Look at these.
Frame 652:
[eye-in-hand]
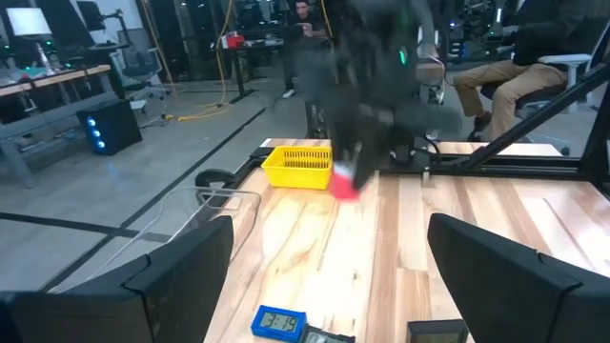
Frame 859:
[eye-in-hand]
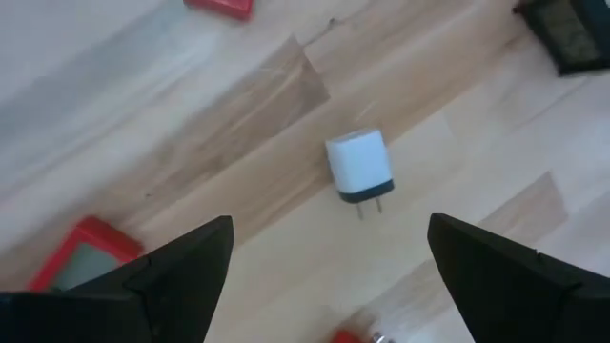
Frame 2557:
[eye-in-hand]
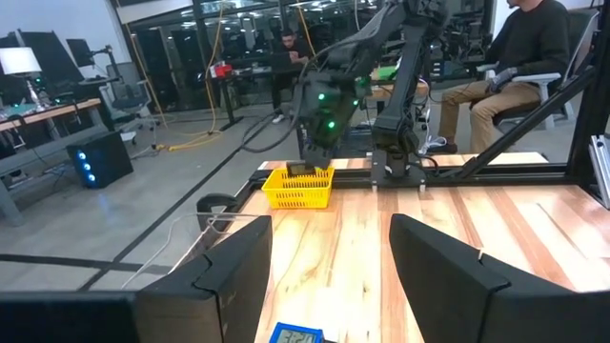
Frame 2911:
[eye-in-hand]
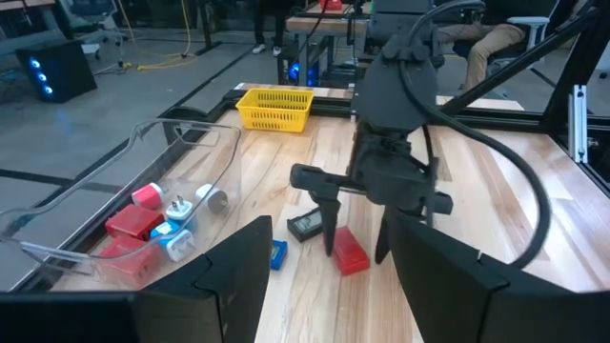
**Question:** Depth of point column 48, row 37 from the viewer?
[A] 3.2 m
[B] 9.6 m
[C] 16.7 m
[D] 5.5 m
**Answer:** [A]

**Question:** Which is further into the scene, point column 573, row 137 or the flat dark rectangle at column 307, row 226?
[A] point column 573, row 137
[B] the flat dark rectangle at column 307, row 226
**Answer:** [A]

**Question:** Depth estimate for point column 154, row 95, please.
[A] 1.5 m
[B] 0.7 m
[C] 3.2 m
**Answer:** [C]

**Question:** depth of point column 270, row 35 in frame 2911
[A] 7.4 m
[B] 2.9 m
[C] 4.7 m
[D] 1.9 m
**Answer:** [C]

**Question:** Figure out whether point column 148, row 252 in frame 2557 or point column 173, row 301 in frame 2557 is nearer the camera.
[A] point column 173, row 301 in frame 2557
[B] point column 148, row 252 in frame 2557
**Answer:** [A]

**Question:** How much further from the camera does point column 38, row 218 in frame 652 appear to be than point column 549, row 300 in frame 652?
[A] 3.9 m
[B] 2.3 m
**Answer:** [B]

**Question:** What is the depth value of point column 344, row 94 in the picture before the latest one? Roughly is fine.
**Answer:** 0.5 m

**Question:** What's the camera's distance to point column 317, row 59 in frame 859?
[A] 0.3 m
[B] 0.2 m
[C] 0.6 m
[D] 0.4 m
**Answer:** [B]

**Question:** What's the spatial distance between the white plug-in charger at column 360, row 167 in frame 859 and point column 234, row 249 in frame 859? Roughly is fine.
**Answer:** 0.1 m

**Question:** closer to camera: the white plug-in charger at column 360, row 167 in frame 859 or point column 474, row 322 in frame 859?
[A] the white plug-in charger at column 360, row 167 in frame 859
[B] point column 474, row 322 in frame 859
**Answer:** [B]

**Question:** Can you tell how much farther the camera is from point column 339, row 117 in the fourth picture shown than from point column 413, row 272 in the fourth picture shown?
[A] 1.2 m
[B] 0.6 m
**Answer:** [B]

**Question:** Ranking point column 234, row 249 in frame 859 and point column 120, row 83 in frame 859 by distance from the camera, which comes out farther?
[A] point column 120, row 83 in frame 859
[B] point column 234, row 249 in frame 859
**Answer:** [B]

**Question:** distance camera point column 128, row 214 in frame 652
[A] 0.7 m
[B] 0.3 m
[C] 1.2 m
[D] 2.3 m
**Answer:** [D]

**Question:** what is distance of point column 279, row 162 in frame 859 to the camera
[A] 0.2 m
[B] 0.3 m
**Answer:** [A]

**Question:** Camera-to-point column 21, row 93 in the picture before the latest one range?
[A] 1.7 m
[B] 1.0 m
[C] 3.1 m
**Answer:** [C]

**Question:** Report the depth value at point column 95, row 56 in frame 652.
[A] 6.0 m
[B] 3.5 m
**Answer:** [B]

